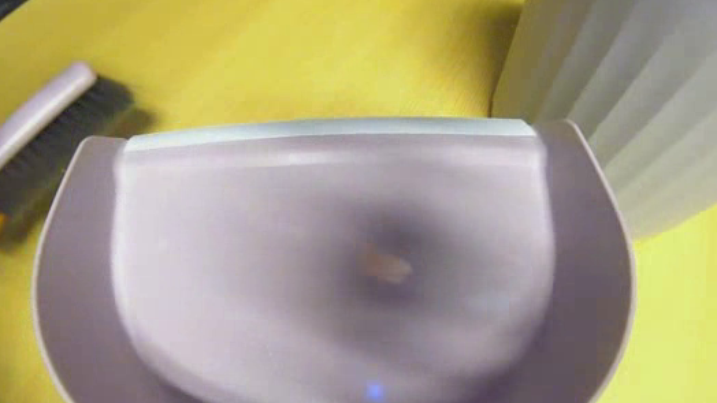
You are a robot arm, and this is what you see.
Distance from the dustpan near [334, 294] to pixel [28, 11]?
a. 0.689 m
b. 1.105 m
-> a. 0.689 m
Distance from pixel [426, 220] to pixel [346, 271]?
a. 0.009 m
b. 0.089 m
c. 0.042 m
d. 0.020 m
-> c. 0.042 m
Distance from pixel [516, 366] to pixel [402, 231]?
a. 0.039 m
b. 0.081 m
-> b. 0.081 m
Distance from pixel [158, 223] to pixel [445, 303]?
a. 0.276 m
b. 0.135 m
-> b. 0.135 m
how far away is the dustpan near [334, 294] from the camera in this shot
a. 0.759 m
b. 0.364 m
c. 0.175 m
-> c. 0.175 m
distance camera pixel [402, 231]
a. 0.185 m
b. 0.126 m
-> a. 0.185 m
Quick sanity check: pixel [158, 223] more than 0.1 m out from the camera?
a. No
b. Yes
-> b. Yes
